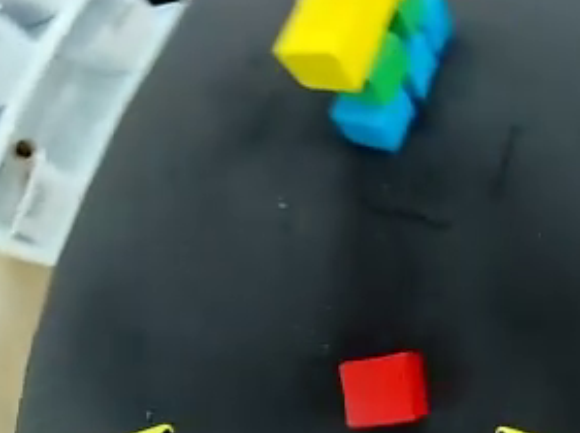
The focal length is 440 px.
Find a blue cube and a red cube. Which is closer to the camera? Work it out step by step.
Blue cube: at (368, 122), depth ≈ 21.4 cm
Red cube: at (387, 384), depth ≈ 18.1 cm
Depths: 18.1 < 21.4
Answer: red cube
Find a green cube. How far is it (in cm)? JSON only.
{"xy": [387, 75], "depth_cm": 19.3}
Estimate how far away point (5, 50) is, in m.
0.901
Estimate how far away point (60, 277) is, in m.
0.352
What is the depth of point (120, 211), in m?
0.329
